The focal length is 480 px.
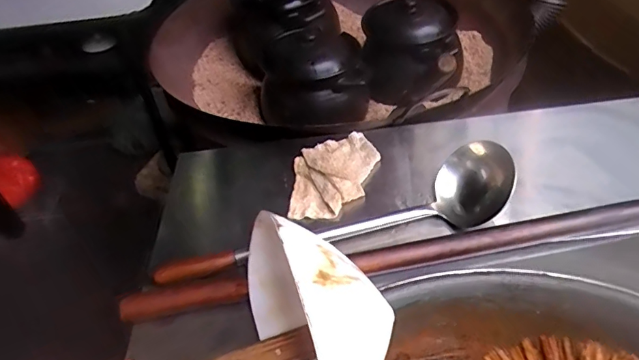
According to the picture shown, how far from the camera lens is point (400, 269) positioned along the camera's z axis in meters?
0.62

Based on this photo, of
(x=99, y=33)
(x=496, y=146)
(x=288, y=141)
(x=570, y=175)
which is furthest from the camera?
(x=99, y=33)

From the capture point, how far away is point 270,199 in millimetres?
749

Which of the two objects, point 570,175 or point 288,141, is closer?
point 570,175

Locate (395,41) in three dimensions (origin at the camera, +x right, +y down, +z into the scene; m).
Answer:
(0.165, -0.298, 1.032)

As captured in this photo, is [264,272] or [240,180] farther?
[240,180]

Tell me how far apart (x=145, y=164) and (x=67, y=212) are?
30.1 cm

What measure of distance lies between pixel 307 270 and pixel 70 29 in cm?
121.3

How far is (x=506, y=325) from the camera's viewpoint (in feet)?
2.00

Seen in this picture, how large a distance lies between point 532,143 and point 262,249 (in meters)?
0.48

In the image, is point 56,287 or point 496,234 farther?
point 56,287

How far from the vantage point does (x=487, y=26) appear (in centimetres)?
123.8

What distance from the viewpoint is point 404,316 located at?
60.8 cm

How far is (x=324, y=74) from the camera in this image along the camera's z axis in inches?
37.56

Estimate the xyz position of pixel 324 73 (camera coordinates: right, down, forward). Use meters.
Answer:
(0.011, -0.211, 0.954)

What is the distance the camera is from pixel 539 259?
639 mm

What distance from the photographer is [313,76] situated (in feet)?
3.03

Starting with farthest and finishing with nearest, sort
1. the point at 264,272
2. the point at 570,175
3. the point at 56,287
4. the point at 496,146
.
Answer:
the point at 56,287 > the point at 570,175 > the point at 496,146 > the point at 264,272

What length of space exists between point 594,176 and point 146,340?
68.5 centimetres

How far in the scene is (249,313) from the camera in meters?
0.62

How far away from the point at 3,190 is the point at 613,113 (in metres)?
1.74

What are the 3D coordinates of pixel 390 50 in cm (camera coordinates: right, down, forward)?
(15.3, -27.8, 103.5)

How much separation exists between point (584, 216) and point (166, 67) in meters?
0.91
